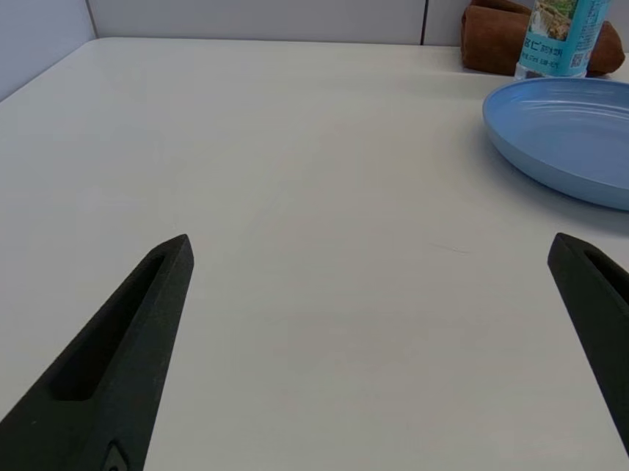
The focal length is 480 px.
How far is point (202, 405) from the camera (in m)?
0.200
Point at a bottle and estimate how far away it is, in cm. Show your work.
Position in the image: (564, 26)
Edges: (528, 30), (592, 47)
Size in the image = sqrt((592 - 528)**2 + (47 - 30)**2) = 66 px
Actual size ~ 6.1 cm
Depth = focal length * actual size / size in the image = 480 * 6.1 / 66 = 44.4 cm
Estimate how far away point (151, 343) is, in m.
0.091
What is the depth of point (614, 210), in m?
0.320
